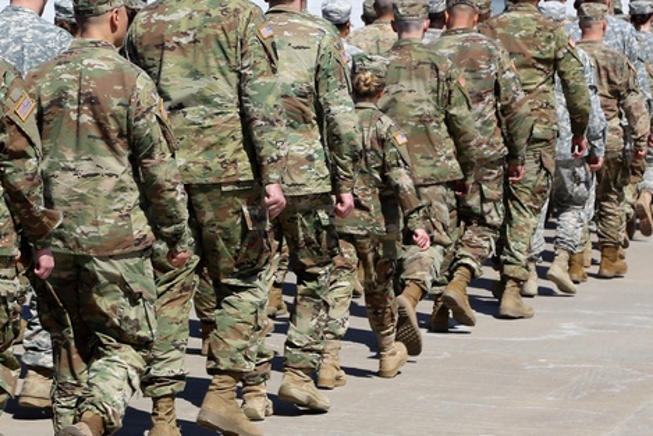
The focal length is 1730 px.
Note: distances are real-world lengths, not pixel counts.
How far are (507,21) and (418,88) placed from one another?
2040mm

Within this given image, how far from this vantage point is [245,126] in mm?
8752

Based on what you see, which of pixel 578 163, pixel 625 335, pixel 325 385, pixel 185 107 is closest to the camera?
pixel 185 107

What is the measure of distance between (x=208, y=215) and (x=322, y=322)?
144cm

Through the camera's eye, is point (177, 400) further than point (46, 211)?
Yes

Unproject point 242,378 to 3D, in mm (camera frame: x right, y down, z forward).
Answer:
(-434, 832, 9003)

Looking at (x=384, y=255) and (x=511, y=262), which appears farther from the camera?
(x=511, y=262)

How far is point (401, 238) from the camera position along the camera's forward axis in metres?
11.6

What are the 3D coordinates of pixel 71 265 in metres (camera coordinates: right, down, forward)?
(-1.14, 0.21, 7.68)

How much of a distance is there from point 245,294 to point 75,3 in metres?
1.93

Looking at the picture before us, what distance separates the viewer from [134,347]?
777 centimetres

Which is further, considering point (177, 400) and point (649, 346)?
point (649, 346)

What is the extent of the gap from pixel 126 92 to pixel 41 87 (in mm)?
414

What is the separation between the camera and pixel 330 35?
9.64 m

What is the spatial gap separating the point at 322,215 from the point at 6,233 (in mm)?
3006

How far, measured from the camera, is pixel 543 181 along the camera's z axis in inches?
543

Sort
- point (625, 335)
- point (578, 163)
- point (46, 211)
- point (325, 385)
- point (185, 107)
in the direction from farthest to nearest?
point (578, 163) → point (625, 335) → point (325, 385) → point (185, 107) → point (46, 211)

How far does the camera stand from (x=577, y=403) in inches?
399

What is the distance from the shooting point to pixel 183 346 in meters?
8.46

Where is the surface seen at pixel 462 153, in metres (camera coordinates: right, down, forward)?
(0.98, -0.46, 12.60)

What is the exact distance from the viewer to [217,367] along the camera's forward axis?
350 inches

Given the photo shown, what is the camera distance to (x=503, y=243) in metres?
13.6

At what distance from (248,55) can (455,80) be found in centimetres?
394
